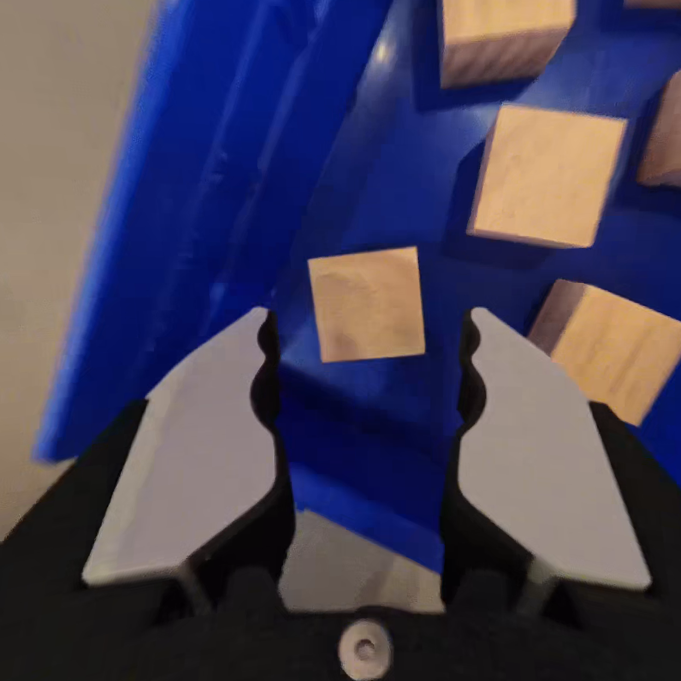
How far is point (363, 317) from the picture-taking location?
160mm

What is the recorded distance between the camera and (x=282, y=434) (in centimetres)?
18.5

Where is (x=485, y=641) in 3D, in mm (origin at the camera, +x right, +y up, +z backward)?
(17, -34, -49)

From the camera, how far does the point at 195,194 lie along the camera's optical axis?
0.123 m

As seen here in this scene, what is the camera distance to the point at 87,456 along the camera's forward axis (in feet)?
0.265

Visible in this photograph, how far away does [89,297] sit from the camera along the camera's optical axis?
10.9 centimetres

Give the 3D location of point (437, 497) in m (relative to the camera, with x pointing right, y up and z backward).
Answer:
(0.042, -0.067, -0.185)

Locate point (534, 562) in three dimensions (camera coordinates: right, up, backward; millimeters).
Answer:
(28, -31, -60)

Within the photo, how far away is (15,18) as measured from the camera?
20.3cm

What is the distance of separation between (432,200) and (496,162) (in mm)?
45

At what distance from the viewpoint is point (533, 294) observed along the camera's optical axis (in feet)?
0.605

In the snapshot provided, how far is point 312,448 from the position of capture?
0.185 m

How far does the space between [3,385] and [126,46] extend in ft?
0.580

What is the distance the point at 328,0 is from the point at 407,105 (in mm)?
55

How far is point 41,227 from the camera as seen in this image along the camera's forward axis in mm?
221
